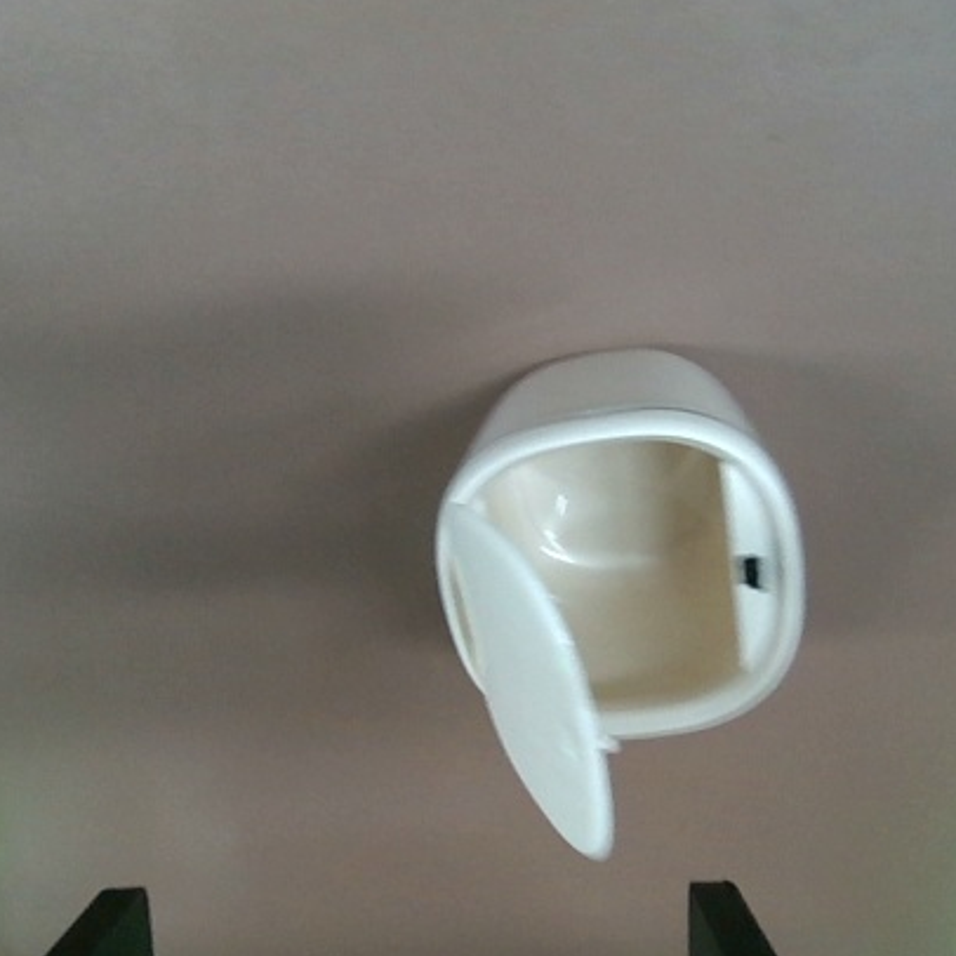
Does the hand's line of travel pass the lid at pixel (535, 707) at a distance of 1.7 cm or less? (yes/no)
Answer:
no
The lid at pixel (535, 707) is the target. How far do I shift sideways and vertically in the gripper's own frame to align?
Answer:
right by 2.8 cm, then down by 2.7 cm
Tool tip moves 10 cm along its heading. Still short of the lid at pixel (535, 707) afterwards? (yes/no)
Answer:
yes
